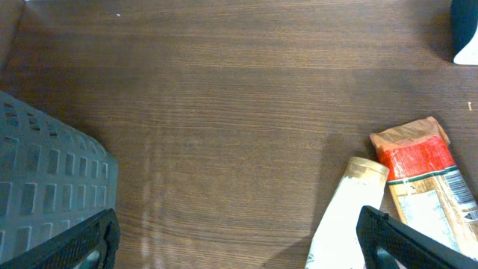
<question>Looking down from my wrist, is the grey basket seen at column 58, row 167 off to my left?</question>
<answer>Yes.</answer>
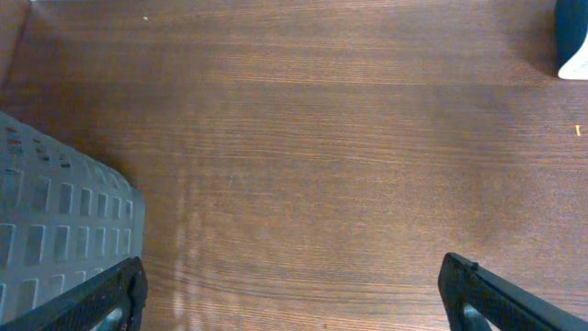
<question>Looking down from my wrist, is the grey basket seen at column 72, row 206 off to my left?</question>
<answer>Yes.</answer>
